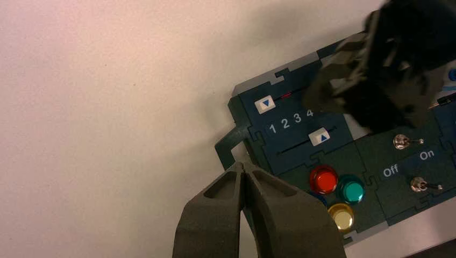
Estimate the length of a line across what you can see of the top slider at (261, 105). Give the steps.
Physical size: about 2.1 cm
Opposite edges: (256, 108), (272, 100)
Size in pixels = sqrt((272 - 256)^2 + (108 - 100)^2) = 18 px
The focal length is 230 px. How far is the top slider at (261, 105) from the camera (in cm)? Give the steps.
Distance from the camera = focal length * physical size / size in pixels = 230 * 2.1 / 18 = 26.8 cm
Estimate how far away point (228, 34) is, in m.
0.34
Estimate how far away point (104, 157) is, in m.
0.34
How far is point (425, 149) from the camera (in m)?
0.27
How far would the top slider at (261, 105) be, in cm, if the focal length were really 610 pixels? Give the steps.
Distance from the camera = focal length * physical size / size in pixels = 610 * 2.1 / 18 = 71.2 cm
